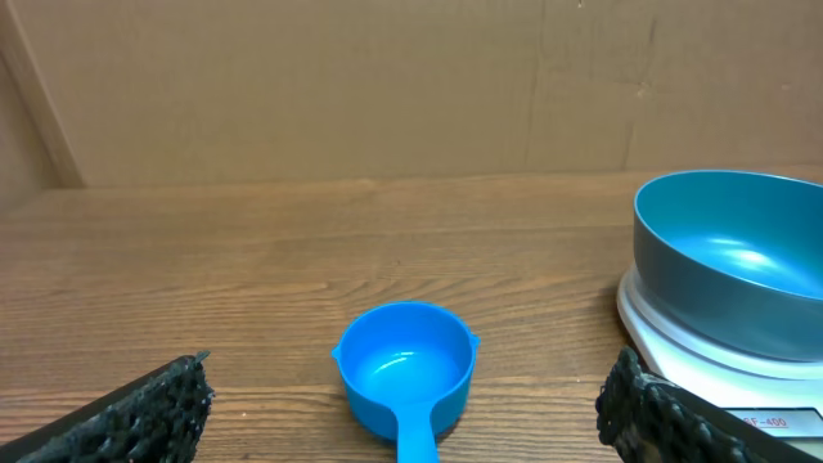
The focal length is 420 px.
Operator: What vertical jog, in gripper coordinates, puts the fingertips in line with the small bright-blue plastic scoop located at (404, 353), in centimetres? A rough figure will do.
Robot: Move the gripper 14 centimetres down.
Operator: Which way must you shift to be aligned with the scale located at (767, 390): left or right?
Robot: Right, judging by the image.
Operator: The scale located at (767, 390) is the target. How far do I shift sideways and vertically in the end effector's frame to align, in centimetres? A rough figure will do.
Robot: It's 22 centimetres right and 13 centimetres down.
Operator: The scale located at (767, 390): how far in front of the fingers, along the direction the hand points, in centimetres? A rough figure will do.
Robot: 12 centimetres or so.
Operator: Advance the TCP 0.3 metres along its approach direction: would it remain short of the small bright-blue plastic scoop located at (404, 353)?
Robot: no
